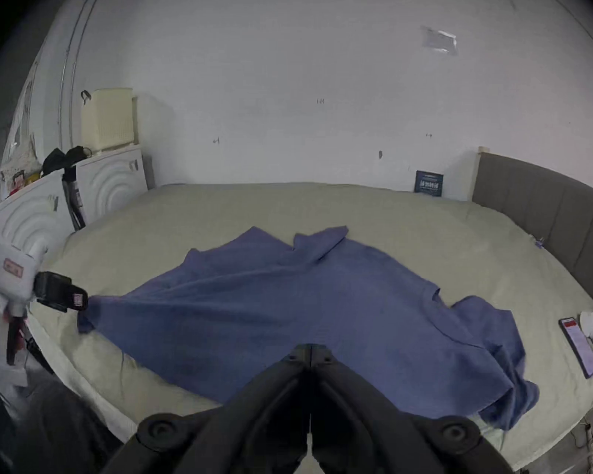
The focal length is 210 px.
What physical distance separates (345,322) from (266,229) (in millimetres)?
340

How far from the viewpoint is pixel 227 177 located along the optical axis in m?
1.270

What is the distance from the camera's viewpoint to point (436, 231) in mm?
521

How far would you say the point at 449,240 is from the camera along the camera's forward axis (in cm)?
47.1

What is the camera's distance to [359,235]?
49.8 cm

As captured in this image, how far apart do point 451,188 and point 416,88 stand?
607 mm

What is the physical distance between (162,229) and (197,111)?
38.61 inches

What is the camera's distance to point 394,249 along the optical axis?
0.438 meters

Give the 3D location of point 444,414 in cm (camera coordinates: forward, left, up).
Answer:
(12.7, -15.2, -18.4)

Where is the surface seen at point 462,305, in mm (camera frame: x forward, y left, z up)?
(260, -270, -108)

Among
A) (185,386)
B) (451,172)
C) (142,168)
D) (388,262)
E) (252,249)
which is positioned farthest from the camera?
(142,168)

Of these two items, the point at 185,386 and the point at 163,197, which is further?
the point at 163,197

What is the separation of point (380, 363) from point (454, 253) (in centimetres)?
36.8

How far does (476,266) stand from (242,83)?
1.368 metres

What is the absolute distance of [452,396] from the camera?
0.145 m

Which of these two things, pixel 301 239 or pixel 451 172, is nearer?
pixel 301 239

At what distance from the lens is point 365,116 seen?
967 mm

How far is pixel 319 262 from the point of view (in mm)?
380

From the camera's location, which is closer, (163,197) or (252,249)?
(252,249)

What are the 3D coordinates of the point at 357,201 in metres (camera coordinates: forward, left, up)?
(0.791, -0.237, 0.141)

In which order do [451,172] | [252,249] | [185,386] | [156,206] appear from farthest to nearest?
[451,172] → [156,206] → [252,249] → [185,386]

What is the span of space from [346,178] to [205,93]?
103.3cm

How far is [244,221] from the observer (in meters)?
0.590
